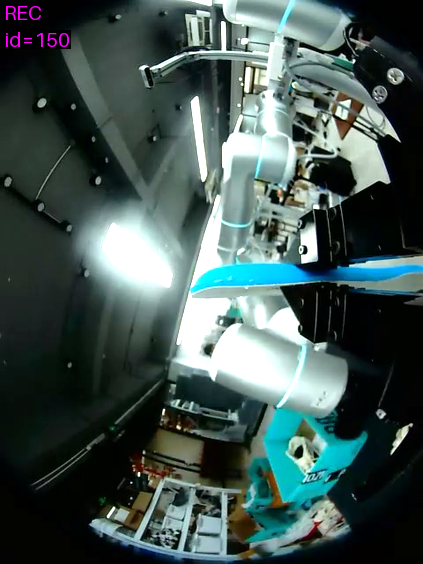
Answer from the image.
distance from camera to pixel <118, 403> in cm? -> Depth: 256 cm.
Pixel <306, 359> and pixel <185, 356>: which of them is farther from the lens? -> I'd go with pixel <185, 356>.
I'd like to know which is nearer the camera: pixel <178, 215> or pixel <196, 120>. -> Pretty sure it's pixel <196, 120>.
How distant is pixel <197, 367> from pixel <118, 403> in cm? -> About 229 cm, straight-line.
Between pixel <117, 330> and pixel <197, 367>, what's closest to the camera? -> Pixel <117, 330> is in front.
